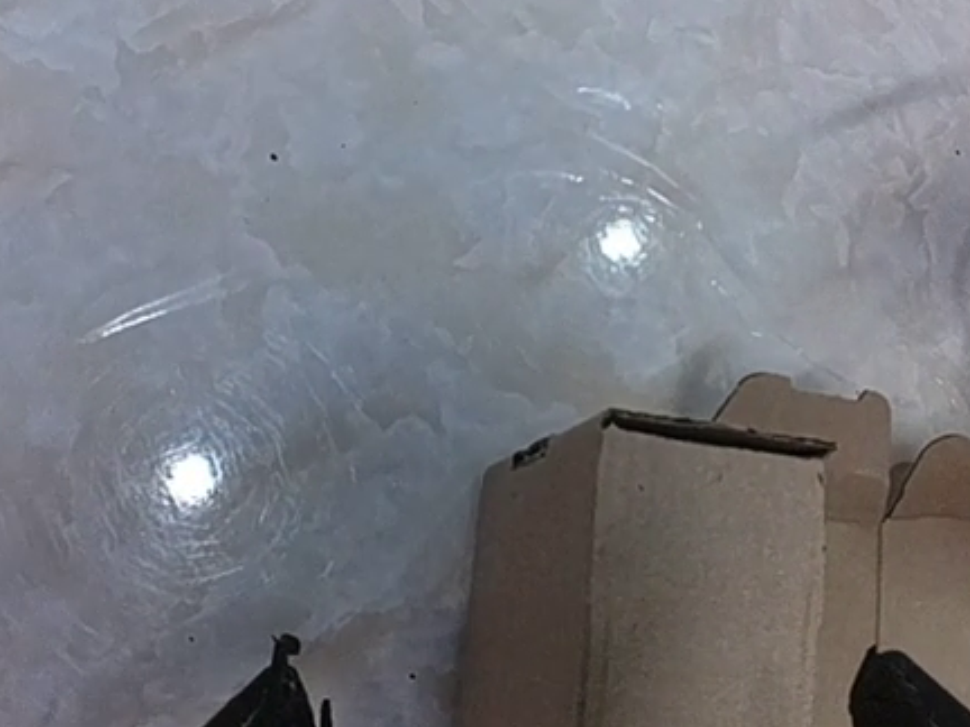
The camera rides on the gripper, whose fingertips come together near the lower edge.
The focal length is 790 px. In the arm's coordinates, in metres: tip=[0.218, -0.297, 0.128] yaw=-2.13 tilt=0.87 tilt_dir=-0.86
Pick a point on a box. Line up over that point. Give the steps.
Box: pixel (685, 647)
Where the gripper would land: (439, 648)
Offset right in the picture ≈ 0.028 m
Offset up in the picture ≈ 0.004 m
Picture right, in the arm's axes = (cos(yaw), sin(yaw)) = (cos(-2.13), sin(-2.13)) = (-0.531, -0.848)
Picture up, in the arm's axes = (-sin(yaw), cos(yaw)) = (0.848, -0.531)
Move = offset right · picture right + offset up · picture up = 0.028 · (-0.531, -0.848) + 0.004 · (0.848, -0.531) = (-0.011, -0.026) m
Target = tip + move = (0.218, -0.297) + (-0.011, -0.026) = (0.207, -0.323) m
Distance to move = √((-0.011)² + (-0.026)²) = 0.028 m
Lined up before the move (within 0.02 m)? 0.028 ≥ 0.02, so no
